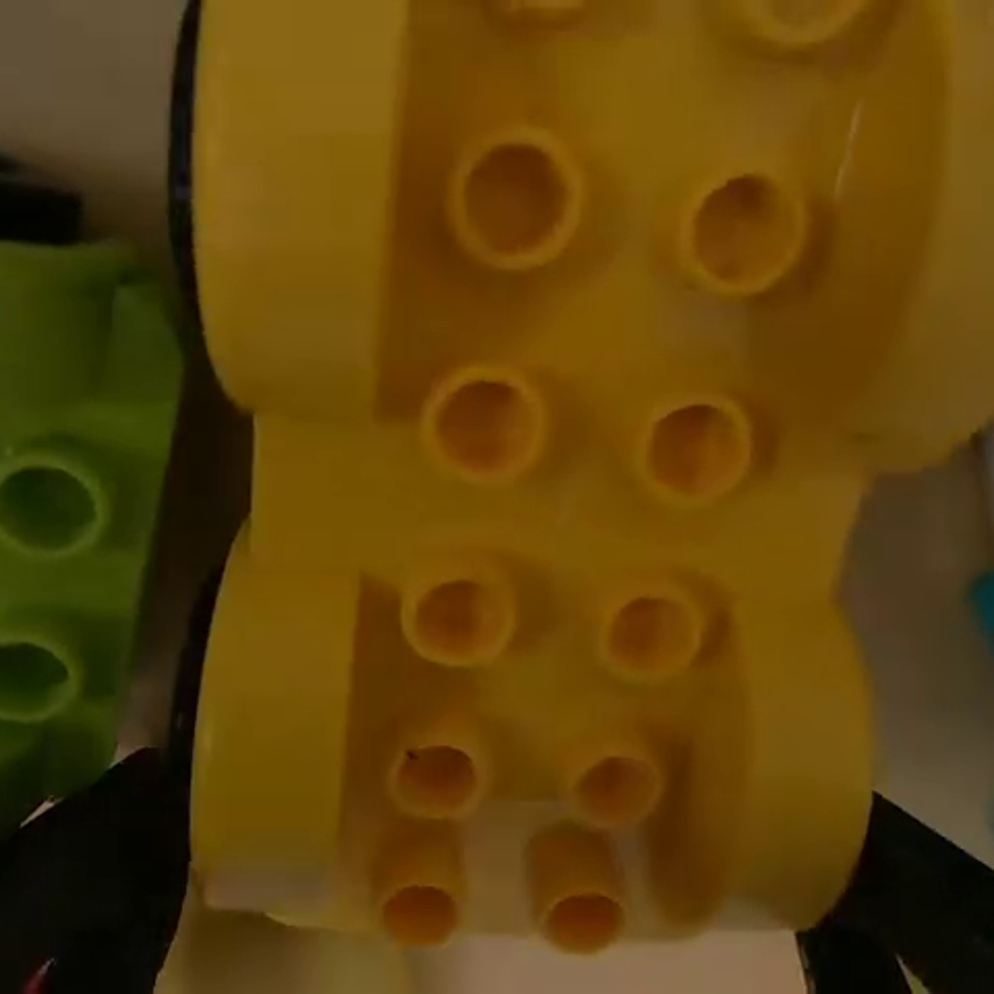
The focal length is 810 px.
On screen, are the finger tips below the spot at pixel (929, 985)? no
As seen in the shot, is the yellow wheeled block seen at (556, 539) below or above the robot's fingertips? above
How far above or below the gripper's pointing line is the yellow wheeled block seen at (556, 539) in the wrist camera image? up by 4.2 centimeters
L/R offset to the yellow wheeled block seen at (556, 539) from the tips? right by 0.6 centimeters
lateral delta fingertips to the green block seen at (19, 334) left by 3.2 centimeters
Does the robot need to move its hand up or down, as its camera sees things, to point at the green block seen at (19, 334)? up
